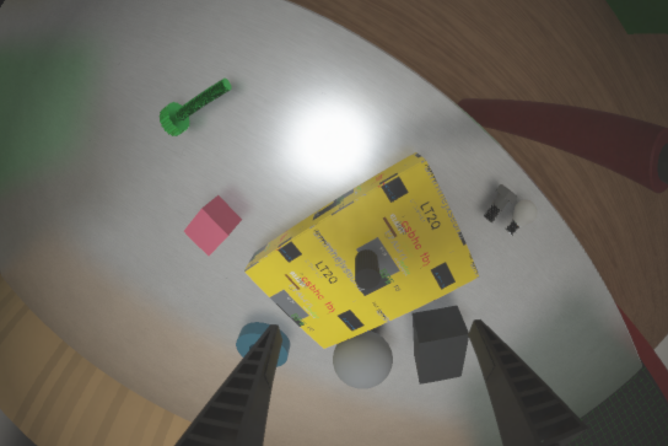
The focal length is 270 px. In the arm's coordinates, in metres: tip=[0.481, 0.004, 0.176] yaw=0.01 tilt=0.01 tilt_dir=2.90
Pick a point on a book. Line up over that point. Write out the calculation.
Book: at (381, 225)
Spot straight below the gripper: (369, 240)
Error right in the image: about 0.009 m
Error up in the image: about 0.013 m
Image right, in the arm's axes = (cos(yaw), sin(yaw)) = (cos(0.01), sin(0.01)) = (1.000, 0.010)
Image up, in the arm's axes = (-sin(yaw), cos(yaw)) = (-0.010, 1.000)
Move = error right * image right + error up * image up = 0.009 * (1.000, 0.010) + 0.013 * (-0.010, 1.000) = (0.009, 0.013) m
Goal = tip + move = (0.481, 0.004) + (0.009, 0.013) = (0.490, 0.017) m
Distance to move = sqrt(0.009^2 + 0.013^2) = 0.016 m
Lined up before the move (within 0.02 m)? 0.016 < 0.02, so yes
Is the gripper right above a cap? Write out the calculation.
Cap: at (366, 269)
Spot straight below the gripper: (369, 240)
Error right in the image: about -0.003 m
Error up in the image: about -0.009 m
Image right, in the arm's axes = (cos(yaw), sin(yaw)) = (cos(0.01), sin(0.01)) = (1.000, 0.010)
Image up, in the arm's axes = (-sin(yaw), cos(yaw)) = (-0.010, 1.000)
Move = error right * image right + error up * image up = -0.003 * (1.000, 0.010) + (-0.009) * (-0.010, 1.000) = (-0.003, -0.009) m
Goal = tip + move = (0.481, 0.004) + (-0.003, -0.009) = (0.478, -0.005) m
Distance to move = sqrt((-0.003)^2 + (-0.009)^2) = 0.009 m
Lined up (within 0.02 m)? 0.009 < 0.02, so yes
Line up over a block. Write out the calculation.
Block: at (440, 344)
Spot straight below the gripper: (369, 240)
Error right in the image: about 0.075 m
Error up in the image: about -0.113 m
Image right, in the arm's axes = (cos(yaw), sin(yaw)) = (cos(0.01), sin(0.01)) = (1.000, 0.010)
Image up, in the arm's axes = (-sin(yaw), cos(yaw)) = (-0.010, 1.000)
Move = error right * image right + error up * image up = 0.075 * (1.000, 0.010) + (-0.113) * (-0.010, 1.000) = (0.076, -0.112) m
Goal = tip + move = (0.481, 0.004) + (0.076, -0.112) = (0.557, -0.108) m
Distance to move = sqrt(0.076^2 + (-0.112)^2) = 0.135 m
Lined up before the move (within 0.02 m)? 0.135 >= 0.02, so no
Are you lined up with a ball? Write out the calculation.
Ball: at (362, 360)
Spot straight below the gripper: (369, 240)
Error right in the image: about -0.004 m
Error up in the image: about -0.122 m
Image right, in the arm's axes = (cos(yaw), sin(yaw)) = (cos(0.01), sin(0.01)) = (1.000, 0.010)
Image up, in the arm's axes = (-sin(yaw), cos(yaw)) = (-0.010, 1.000)
Move = error right * image right + error up * image up = -0.004 * (1.000, 0.010) + (-0.122) * (-0.010, 1.000) = (-0.003, -0.122) m
Goal = tip + move = (0.481, 0.004) + (-0.003, -0.122) = (0.478, -0.118) m
Distance to move = sqrt((-0.003)^2 + (-0.122)^2) = 0.122 m
Lined up (within 0.02 m)? 0.122 >= 0.02, so no
